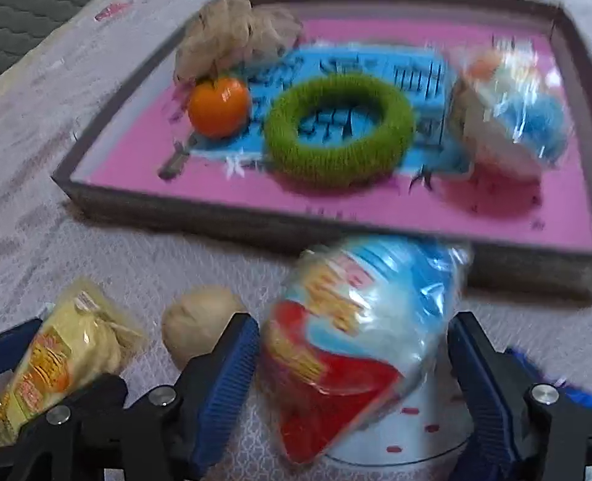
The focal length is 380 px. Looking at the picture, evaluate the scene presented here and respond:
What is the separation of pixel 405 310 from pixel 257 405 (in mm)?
65

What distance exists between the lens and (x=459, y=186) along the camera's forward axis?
0.158m

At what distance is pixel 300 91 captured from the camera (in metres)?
0.193

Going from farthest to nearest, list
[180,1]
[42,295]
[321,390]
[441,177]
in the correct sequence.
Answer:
[180,1]
[42,295]
[441,177]
[321,390]

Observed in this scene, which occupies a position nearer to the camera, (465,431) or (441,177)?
(465,431)

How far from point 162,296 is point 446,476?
13.4cm

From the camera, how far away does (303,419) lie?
0.318ft

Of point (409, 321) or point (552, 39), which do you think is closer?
point (409, 321)

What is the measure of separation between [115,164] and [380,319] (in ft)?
0.687

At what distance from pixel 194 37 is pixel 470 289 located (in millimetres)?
238

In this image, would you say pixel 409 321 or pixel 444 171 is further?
pixel 444 171

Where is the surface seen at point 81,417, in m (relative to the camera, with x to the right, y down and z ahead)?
(-0.054, 0.043, 0.075)

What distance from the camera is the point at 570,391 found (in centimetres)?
8.4

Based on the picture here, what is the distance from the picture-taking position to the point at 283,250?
0.518ft

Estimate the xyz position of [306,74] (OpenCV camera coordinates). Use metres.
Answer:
(0.005, -0.108, 0.232)

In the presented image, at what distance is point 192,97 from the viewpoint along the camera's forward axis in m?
0.205

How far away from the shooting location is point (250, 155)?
20.2 centimetres

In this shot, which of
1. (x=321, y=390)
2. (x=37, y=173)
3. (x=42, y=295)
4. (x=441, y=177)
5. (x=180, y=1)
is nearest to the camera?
(x=321, y=390)

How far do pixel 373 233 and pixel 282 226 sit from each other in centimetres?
3.7

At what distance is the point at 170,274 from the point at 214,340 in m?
0.059

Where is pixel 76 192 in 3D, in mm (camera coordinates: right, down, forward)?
(-129, -26, 193)

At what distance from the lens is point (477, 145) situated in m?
0.137

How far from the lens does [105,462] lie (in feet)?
0.226
